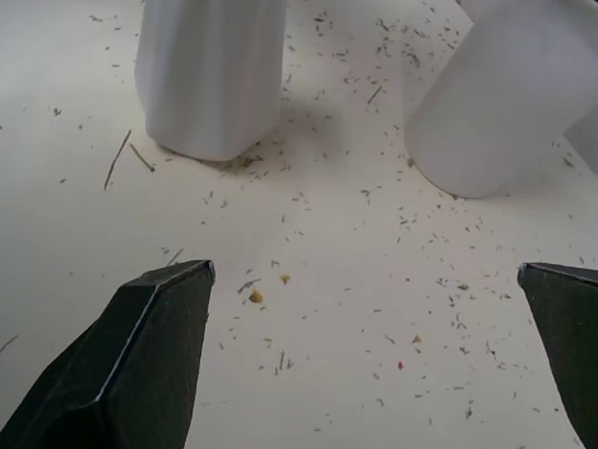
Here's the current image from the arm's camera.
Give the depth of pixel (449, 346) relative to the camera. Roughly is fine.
28 cm
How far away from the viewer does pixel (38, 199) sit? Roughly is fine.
26 cm
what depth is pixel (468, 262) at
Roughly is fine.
31 cm
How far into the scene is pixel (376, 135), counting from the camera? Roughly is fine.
34 cm
